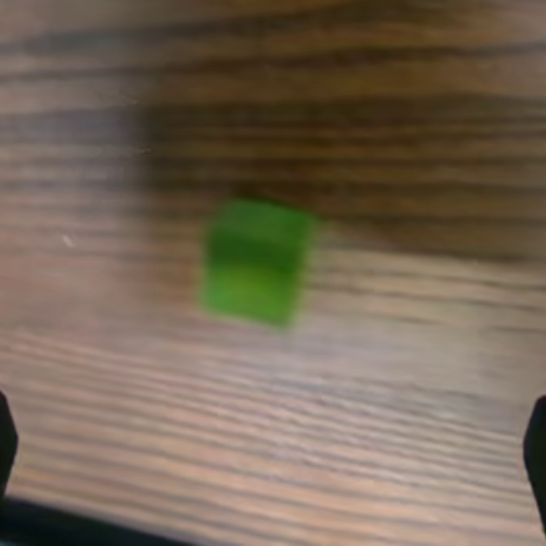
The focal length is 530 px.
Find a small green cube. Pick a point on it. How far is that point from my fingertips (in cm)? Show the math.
Where the fingertips would meet: at (268, 422), depth ~ 9.9 cm
Small green cube: at (257, 262), depth ~ 14.0 cm
Forward = object depth - fingertip depth = 14.0 - 9.9 = 4.1 cm
Right of the fingertips ~ -0.3 cm
Down from the fingertips ~ -3.0 cm
Total distance = sqrt(forward**2 + right**2 + down**2) = sqrt(4.1**2 + (-0.3)**2 + (-3.0)**2) = 5.1 cm
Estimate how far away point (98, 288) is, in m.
0.179
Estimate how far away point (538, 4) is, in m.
0.127
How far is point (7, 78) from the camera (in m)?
0.159
